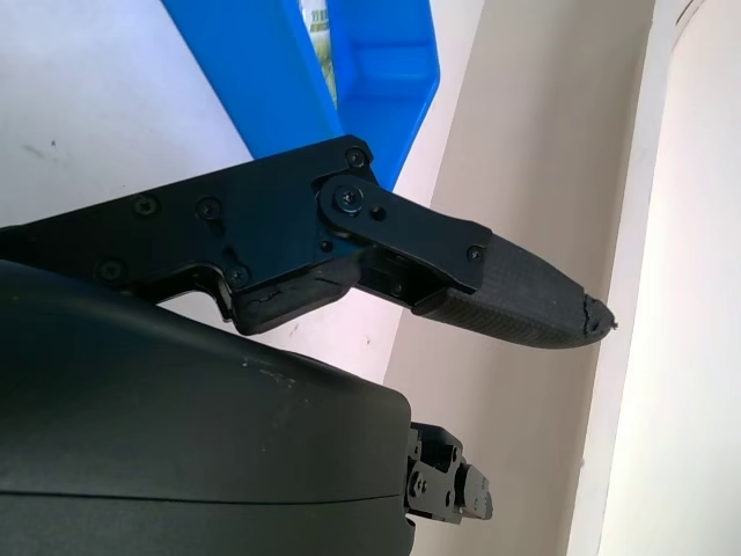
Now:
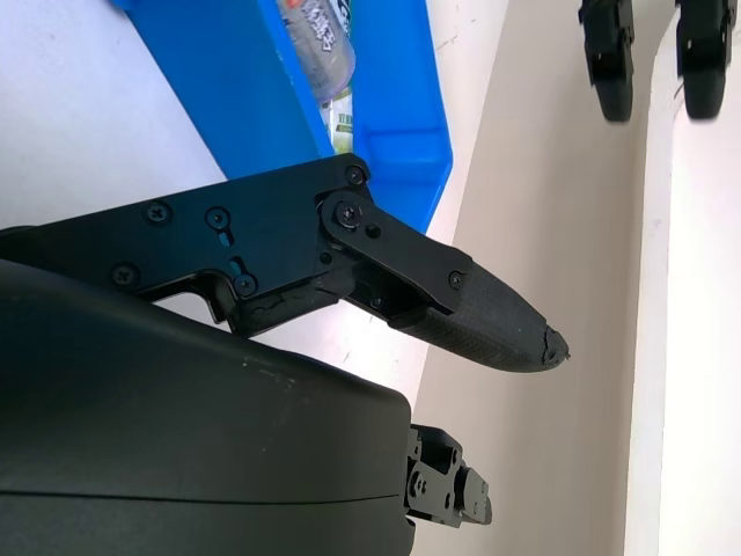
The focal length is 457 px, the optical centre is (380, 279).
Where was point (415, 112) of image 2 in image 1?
[401, 24]
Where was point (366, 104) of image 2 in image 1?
[351, 14]
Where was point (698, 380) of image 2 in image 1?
[669, 305]
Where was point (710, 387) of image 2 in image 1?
[679, 311]
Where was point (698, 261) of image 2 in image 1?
[682, 189]
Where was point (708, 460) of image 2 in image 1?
[668, 377]
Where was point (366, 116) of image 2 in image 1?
[351, 27]
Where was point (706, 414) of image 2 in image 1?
[672, 335]
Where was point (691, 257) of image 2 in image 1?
[676, 186]
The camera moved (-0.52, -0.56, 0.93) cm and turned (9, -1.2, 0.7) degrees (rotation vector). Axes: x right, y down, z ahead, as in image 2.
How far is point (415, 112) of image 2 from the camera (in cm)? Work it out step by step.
Match in image 1: (401, 24)
Lens distortion: small
With the camera's turn undone = (401, 24) rotated by (-9, 1.2, -0.7) degrees = (406, 111)
Parallax in x = 406 - 415 = -9 px, too small to triangulate
Estimated depth ~ 31.7 cm
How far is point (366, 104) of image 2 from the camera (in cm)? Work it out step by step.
Match in image 1: (351, 14)
Lens distortion: small
With the camera's turn undone = (351, 14) rotated by (-9, 1.2, -0.7) degrees = (360, 103)
Parallax in x = 360 - 366 = -6 px, too small to triangulate
Estimated depth ~ 32.3 cm
